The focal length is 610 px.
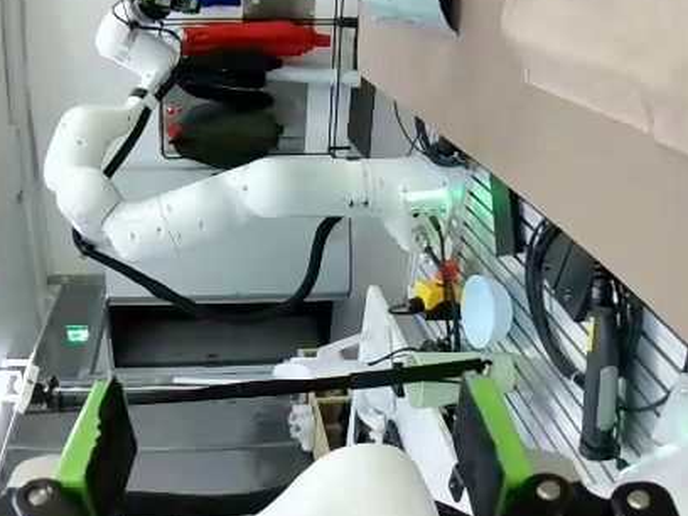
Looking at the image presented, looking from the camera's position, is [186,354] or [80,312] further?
[186,354]

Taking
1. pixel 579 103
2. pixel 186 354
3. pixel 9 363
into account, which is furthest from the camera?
pixel 186 354

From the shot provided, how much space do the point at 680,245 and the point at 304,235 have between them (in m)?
4.448

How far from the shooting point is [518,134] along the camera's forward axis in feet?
1.981

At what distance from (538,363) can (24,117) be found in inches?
161.75

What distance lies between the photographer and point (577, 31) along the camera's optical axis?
458 millimetres

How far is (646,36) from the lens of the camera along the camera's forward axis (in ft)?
1.242

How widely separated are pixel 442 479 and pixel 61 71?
3980 millimetres

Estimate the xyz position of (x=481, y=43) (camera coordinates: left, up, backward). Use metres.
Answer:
(-0.162, 0.245, -0.665)

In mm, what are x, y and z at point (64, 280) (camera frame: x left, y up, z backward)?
(2219, -198, -4527)

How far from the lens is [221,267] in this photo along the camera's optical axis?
15.560ft

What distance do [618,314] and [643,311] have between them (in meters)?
0.030

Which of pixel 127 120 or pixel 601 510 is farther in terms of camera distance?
pixel 127 120

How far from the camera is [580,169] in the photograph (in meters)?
0.500

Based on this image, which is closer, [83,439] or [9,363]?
[83,439]

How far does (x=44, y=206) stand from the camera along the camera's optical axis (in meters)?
4.187

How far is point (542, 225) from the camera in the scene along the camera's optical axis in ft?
2.620

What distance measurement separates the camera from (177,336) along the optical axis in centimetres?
512.6

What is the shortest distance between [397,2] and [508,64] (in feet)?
1.061

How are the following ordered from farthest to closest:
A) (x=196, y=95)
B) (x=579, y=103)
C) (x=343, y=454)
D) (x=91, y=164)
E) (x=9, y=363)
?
(x=196, y=95)
(x=9, y=363)
(x=91, y=164)
(x=579, y=103)
(x=343, y=454)

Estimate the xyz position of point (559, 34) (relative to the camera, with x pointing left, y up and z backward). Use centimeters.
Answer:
(-18.9, 19.0, -48.3)

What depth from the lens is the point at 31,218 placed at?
13.628 feet

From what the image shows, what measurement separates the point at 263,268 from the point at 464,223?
3.833 m
